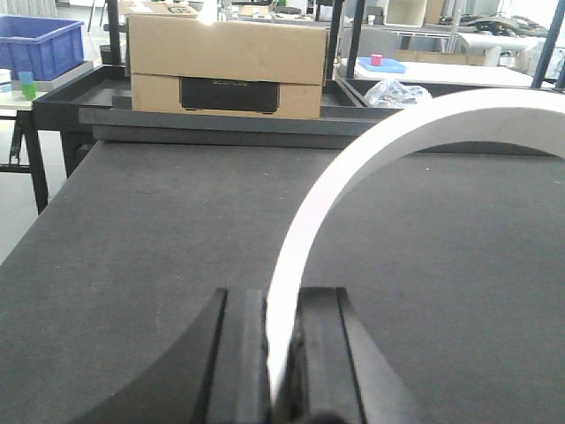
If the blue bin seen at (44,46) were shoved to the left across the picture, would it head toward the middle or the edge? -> The edge
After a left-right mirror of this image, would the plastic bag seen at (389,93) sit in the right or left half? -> Left
